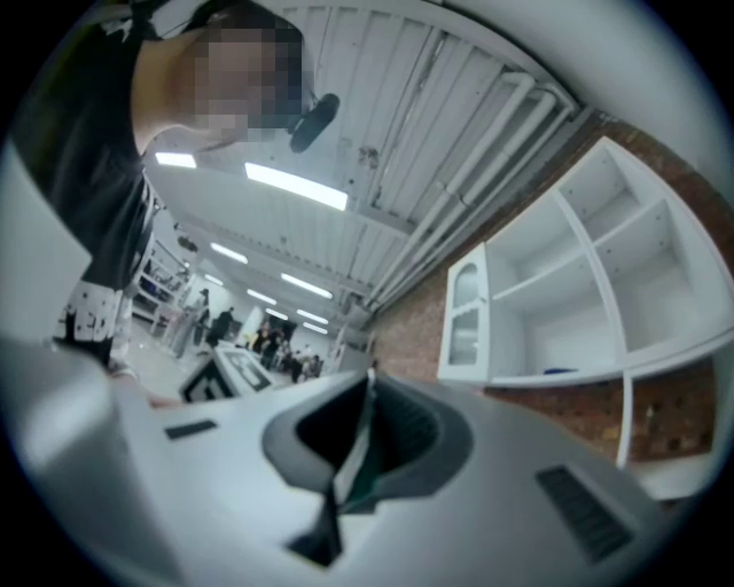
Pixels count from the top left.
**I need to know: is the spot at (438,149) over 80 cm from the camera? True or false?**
true

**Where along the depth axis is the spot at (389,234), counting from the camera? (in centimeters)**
233.8 cm

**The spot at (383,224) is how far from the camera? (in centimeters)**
194.2 cm

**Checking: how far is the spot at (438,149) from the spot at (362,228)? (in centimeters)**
139.7 cm

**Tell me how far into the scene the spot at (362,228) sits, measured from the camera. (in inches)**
93.4 in

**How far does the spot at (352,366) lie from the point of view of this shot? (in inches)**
100.8 in

